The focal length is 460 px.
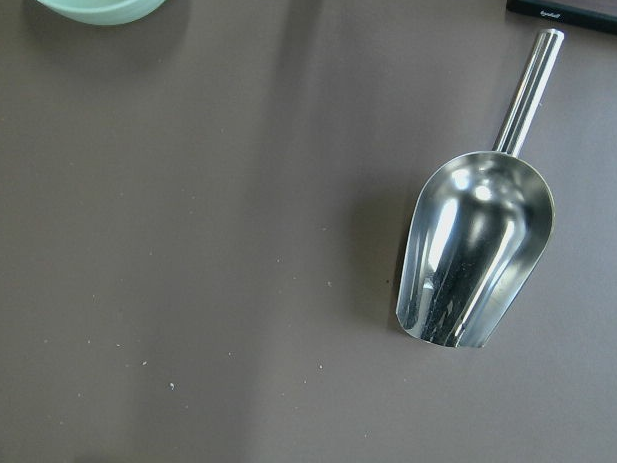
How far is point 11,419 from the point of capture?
346 millimetres

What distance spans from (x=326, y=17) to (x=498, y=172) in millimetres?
186

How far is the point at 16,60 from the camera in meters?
0.370

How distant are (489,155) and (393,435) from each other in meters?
0.219

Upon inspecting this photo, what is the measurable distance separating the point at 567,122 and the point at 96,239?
38.7 centimetres

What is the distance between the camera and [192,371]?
35.2 cm

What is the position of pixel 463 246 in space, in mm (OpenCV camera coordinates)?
(116, 11, 346)

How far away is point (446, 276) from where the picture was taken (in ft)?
1.132

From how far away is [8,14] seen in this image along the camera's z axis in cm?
37.3

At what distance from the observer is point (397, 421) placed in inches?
13.86

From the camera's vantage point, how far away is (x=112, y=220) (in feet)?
1.183

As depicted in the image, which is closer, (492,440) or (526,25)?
(492,440)

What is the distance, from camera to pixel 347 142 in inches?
14.57

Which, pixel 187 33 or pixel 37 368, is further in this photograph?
pixel 187 33

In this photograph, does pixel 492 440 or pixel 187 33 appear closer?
pixel 492 440

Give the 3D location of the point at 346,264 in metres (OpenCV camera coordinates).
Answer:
(0.030, 0.026, 0.362)

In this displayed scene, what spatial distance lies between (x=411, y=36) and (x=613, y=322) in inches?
10.99

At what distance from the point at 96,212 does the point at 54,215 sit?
3.3cm

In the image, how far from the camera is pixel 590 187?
37.0 centimetres

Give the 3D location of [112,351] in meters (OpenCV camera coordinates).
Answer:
(-0.149, 0.091, 0.352)

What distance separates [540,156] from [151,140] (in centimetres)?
31.2
